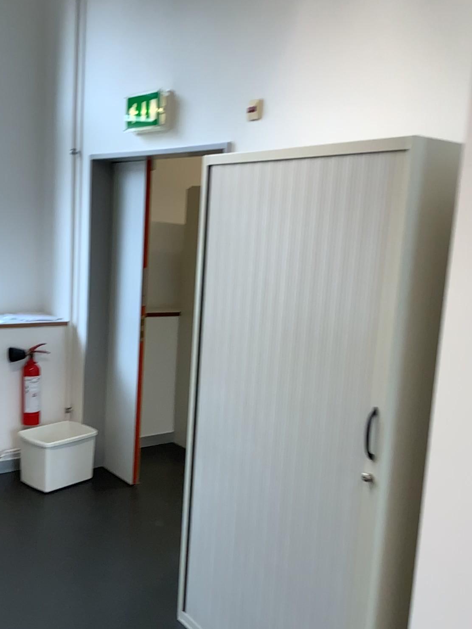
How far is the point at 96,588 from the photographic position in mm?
2963

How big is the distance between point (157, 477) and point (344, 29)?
9.60 feet

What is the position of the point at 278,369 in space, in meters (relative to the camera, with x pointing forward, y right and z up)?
(2.24, 0.14, -0.18)

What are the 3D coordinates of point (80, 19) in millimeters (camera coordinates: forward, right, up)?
(4230, -961, 1827)

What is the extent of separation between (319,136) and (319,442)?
4.15 feet

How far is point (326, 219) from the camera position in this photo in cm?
204

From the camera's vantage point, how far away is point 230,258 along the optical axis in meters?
2.44

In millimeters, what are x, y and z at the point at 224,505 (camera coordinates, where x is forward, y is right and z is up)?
(2518, -45, -718)

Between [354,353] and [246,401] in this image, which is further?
[246,401]

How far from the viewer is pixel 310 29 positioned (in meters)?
2.74

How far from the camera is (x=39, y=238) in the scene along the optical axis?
15.4 feet

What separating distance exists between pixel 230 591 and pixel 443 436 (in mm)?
1184

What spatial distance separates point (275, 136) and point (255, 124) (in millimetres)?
148

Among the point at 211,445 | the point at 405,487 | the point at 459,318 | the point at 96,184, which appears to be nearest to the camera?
the point at 459,318

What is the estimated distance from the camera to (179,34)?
11.2 feet

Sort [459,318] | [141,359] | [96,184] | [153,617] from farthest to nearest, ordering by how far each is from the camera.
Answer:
1. [141,359]
2. [96,184]
3. [153,617]
4. [459,318]

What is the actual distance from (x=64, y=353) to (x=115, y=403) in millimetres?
530

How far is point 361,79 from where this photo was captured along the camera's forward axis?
2543 millimetres

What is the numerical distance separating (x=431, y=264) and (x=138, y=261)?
2.47 m

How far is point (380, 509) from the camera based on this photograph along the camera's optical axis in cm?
190

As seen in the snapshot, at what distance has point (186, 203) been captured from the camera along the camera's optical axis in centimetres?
473

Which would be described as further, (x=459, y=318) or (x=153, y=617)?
(x=153, y=617)

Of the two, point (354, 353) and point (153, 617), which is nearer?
point (354, 353)
